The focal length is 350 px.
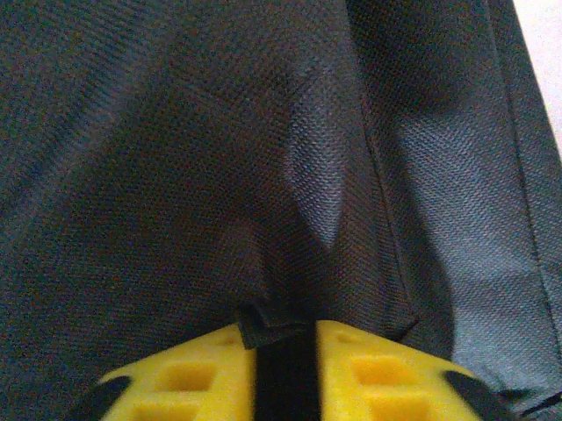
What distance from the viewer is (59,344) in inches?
3.46

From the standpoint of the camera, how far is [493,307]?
0.111 meters

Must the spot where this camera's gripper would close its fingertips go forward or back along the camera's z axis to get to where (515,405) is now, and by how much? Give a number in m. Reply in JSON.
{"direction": "forward", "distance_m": 0.025}

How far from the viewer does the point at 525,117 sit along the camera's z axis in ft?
0.307

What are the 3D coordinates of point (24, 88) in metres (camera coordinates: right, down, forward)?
(-0.055, -0.026, 0.073)

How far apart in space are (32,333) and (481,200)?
0.412 ft

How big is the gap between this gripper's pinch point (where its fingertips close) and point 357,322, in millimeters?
21

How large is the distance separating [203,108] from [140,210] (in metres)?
0.030

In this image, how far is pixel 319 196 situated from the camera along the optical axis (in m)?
0.087

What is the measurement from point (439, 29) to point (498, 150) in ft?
0.120

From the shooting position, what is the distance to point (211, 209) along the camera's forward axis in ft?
0.290

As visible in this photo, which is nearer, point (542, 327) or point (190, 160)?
point (190, 160)

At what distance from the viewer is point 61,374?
0.091 m

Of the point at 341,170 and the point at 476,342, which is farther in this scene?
the point at 476,342

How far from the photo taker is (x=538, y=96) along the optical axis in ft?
0.303

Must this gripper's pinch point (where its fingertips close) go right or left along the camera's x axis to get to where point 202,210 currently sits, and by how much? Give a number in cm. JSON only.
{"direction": "left", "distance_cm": 2.2}

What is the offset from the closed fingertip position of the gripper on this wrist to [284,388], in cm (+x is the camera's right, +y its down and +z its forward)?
(-0.1, 1.4, 0.0)

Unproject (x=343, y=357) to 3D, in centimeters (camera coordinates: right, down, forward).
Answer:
(1.3, 3.0, 7.0)

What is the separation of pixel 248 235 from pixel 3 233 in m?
0.057

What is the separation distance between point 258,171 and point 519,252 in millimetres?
82

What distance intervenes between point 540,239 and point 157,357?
0.356 feet

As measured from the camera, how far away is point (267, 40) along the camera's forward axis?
0.074 meters

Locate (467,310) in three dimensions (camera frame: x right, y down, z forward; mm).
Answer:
(62, 33, 114)

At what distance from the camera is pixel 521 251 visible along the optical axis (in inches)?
4.05

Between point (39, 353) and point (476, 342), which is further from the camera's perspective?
point (476, 342)
